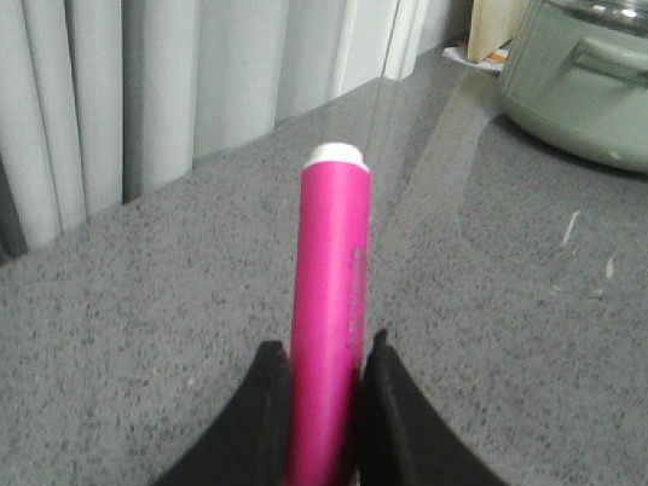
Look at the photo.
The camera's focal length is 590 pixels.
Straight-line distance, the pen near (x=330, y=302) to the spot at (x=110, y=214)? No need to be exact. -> Roughly 306mm.
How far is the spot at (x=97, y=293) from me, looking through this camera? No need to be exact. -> Roughly 324mm.
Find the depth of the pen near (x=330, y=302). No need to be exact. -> Roughly 113mm.
